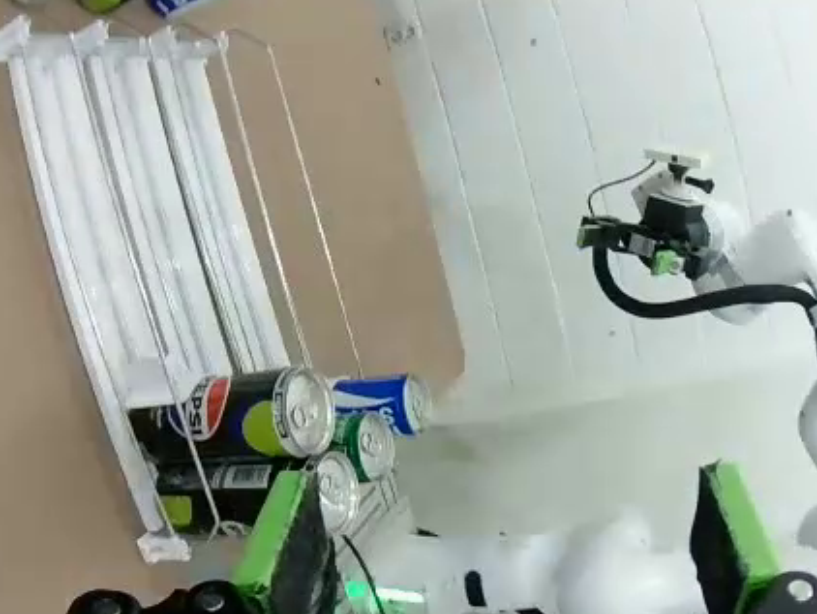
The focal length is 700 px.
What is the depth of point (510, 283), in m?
2.024
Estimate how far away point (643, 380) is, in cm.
187.7
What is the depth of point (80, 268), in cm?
43.7
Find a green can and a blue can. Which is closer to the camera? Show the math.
Green can: pixel (361, 438), depth ≈ 47.0 cm
Blue can: pixel (399, 399), depth ≈ 54.3 cm
Compare the depths: 47.0 < 54.3
Closer to the camera: green can
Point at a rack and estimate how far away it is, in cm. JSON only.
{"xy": [167, 289], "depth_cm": 51.1}
